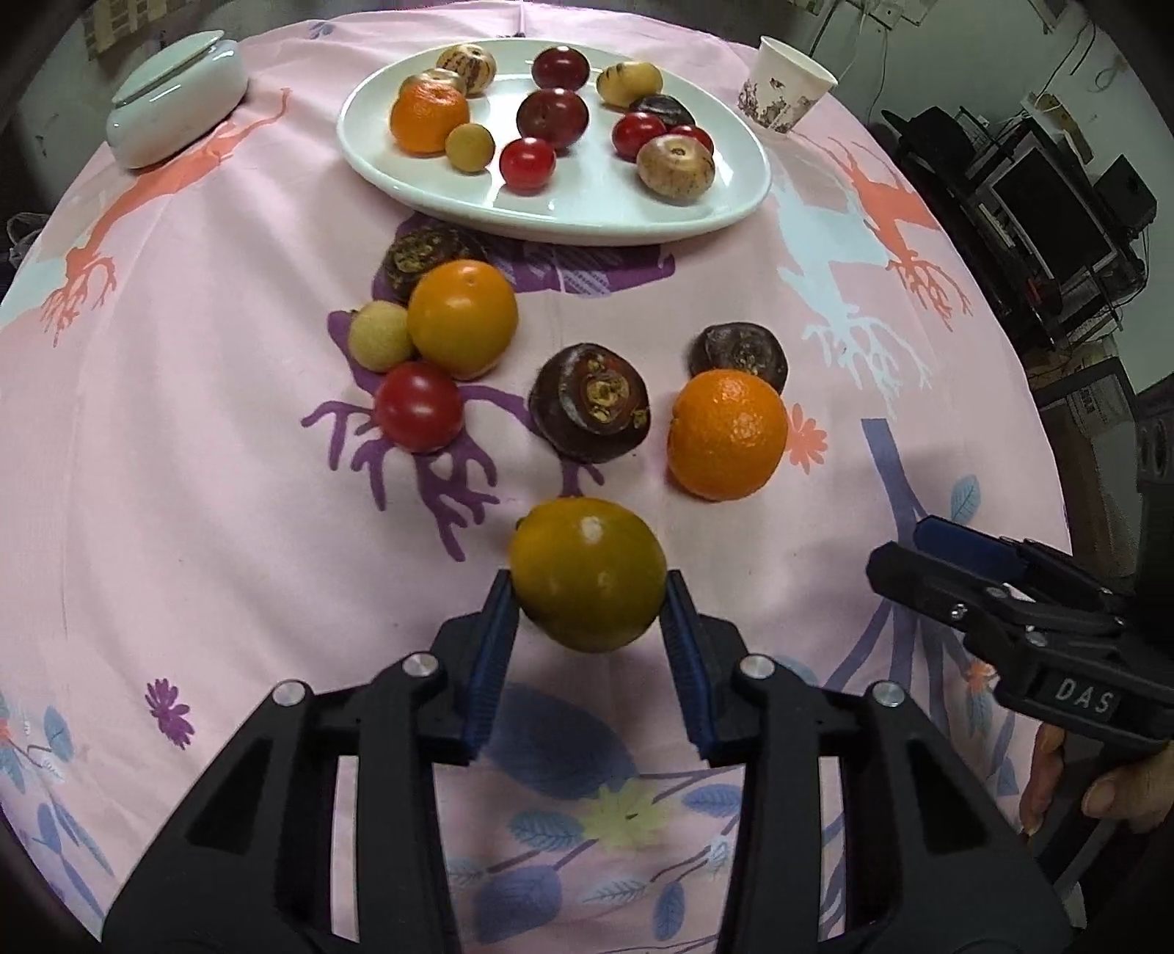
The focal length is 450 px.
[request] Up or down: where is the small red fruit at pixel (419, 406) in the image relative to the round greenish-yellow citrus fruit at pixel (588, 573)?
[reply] Up
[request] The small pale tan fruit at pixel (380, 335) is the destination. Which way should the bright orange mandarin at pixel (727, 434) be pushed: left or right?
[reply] Left
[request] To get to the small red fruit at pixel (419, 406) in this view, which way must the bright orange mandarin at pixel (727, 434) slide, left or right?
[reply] Left
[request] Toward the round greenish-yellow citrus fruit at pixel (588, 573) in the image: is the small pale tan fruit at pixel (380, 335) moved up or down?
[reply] Down
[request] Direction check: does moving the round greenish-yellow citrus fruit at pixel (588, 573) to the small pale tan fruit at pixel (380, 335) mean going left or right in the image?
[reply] Left
